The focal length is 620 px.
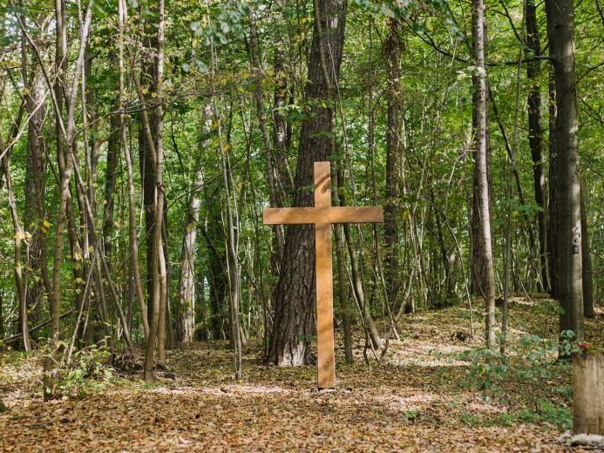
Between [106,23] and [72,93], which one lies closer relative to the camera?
[72,93]

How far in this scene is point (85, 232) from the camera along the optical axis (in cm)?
697

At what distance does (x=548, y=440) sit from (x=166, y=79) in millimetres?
6060

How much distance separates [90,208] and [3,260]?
21.1ft

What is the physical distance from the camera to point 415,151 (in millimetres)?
11414

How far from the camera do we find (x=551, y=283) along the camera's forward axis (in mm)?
15024

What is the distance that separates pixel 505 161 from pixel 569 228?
10.4 metres

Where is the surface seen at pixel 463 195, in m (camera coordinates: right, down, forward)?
(4.44, -0.85, 17.14)

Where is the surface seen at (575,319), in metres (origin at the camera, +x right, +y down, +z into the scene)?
(3.74, 1.27, 8.49)

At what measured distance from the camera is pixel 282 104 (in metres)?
10.8

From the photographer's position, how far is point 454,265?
68.3 ft

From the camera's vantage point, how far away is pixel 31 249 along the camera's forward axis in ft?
41.9

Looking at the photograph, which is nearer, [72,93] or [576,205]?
[72,93]

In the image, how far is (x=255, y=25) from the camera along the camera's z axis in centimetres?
976

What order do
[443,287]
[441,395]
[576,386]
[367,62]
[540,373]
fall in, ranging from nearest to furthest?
[576,386]
[540,373]
[441,395]
[367,62]
[443,287]

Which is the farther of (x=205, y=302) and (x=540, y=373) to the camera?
(x=205, y=302)

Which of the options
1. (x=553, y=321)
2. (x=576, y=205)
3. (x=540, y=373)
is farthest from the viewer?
(x=553, y=321)

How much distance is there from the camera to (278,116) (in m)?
11.9

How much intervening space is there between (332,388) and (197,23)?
4385 mm

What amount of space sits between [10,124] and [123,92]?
24.1 feet

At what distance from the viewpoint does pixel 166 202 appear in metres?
11.9

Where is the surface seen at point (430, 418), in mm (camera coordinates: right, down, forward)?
(1264, 1896, 6139)

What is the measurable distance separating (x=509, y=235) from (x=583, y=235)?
469 cm
